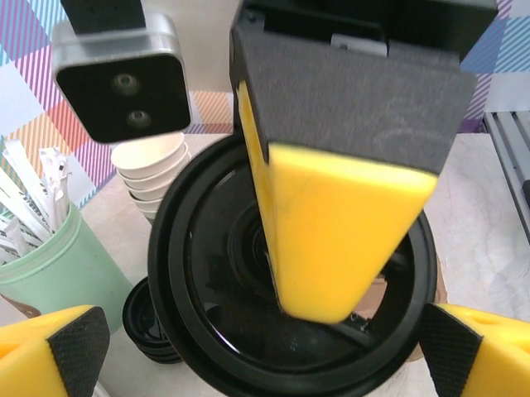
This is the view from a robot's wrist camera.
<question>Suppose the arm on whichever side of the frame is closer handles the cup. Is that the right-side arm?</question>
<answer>no</answer>
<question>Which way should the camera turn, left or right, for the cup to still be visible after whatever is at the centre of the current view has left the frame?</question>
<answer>left</answer>
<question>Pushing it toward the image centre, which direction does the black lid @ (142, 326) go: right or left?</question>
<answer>right</answer>
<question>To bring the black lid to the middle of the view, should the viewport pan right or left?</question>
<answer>left</answer>
